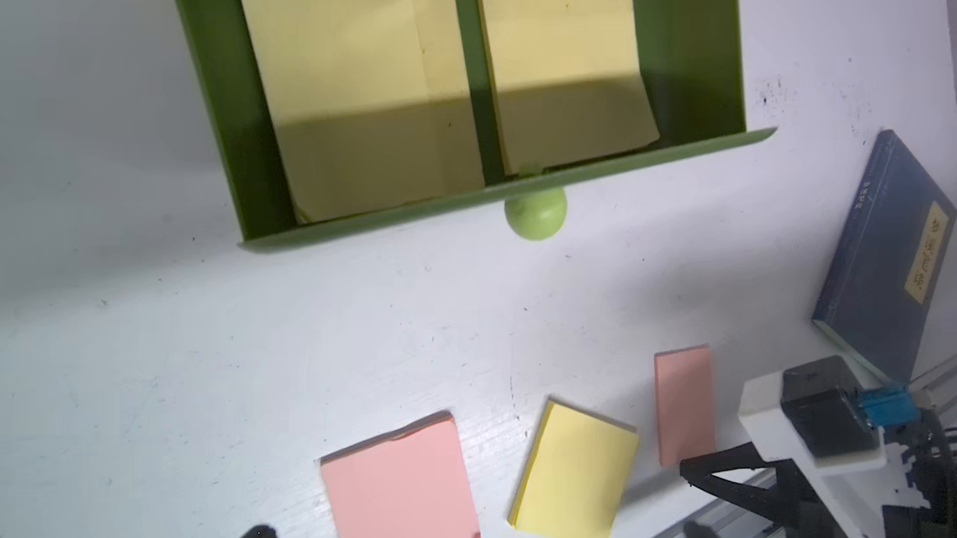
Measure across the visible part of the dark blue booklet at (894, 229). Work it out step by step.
True span ≈ 19.0 cm
Edge pixels: (858, 359), (915, 159)
Span in pixels = sqrt((915 - 858)^2 + (359 - 159)^2) = 208 px
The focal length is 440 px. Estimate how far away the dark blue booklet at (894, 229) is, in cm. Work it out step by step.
Depth = focal length * true span / span in pixels = 440 * 19.0 / 208 = 40.2 cm
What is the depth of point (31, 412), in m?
0.20
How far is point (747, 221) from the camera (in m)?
0.35
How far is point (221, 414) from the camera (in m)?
0.22
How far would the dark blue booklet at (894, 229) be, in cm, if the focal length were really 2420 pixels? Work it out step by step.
Depth = focal length * true span / span in pixels = 2420 * 19.0 / 208 = 221.1 cm
